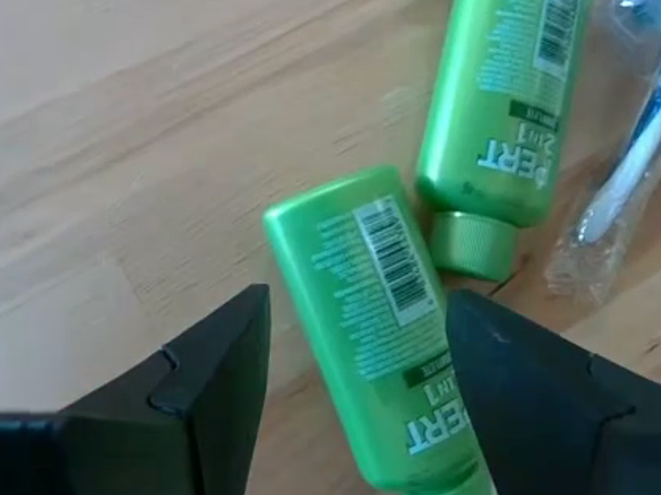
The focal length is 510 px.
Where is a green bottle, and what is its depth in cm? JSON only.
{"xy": [516, 26], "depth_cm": 13.8}
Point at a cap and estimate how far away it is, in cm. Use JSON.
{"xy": [474, 240], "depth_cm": 13.6}
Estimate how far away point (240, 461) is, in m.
0.082
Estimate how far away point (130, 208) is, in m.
0.140
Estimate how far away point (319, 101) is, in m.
0.152
